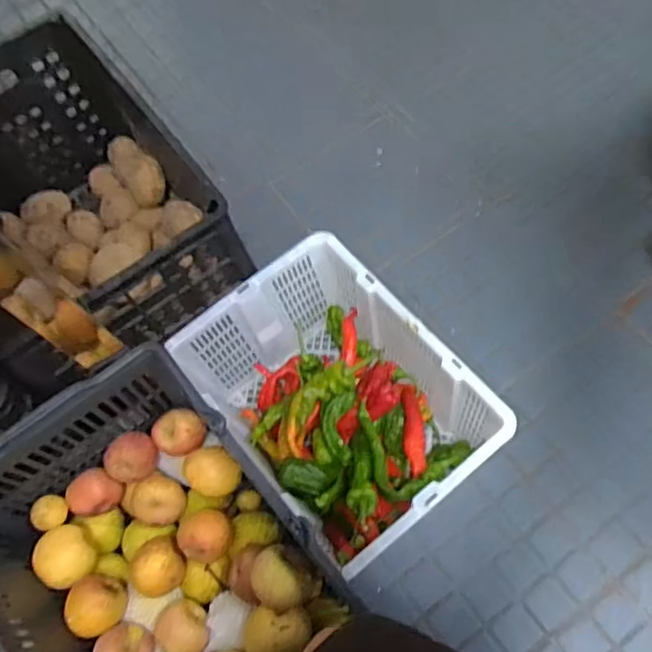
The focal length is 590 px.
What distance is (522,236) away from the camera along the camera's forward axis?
1.053 m

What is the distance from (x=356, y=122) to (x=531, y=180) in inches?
14.32

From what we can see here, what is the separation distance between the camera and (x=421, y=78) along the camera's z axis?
1.267m

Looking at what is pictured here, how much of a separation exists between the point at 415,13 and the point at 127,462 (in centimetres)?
116.6

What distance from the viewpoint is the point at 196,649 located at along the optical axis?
697 millimetres

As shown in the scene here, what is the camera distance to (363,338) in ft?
3.050

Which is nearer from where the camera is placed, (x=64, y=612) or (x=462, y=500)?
(x=64, y=612)

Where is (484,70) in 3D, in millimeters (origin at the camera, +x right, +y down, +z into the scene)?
(335, -527, 1256)

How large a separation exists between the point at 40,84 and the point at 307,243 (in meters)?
0.520

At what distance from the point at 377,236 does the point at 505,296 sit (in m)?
0.245

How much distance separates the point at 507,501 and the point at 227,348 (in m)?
0.471

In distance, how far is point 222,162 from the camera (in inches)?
46.03

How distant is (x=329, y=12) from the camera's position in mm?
1427

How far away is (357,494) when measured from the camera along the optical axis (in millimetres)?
716

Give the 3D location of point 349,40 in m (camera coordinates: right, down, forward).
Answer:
(0.061, -0.634, 1.390)

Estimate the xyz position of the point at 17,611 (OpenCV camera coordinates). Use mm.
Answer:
(-347, 326, 678)

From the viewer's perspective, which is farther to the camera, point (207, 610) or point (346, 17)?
point (346, 17)

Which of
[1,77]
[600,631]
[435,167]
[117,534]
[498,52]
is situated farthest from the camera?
[498,52]

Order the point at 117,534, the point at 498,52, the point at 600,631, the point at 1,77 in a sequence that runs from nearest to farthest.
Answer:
the point at 600,631 < the point at 117,534 < the point at 1,77 < the point at 498,52

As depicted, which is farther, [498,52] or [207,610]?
[498,52]

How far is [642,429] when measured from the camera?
830 millimetres

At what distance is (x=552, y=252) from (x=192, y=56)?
921mm

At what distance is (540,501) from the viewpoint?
0.811 meters
